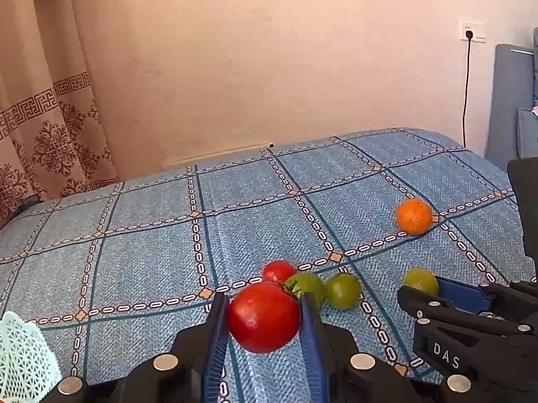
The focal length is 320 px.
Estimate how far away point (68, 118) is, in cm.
88.0
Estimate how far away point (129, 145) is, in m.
1.054
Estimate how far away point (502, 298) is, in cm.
16.1
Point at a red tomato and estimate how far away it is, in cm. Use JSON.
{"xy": [263, 317], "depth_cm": 10.7}
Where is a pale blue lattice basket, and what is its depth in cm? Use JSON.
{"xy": [4, 359], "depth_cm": 19.4}
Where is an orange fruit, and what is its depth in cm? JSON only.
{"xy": [413, 214], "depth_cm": 29.2}
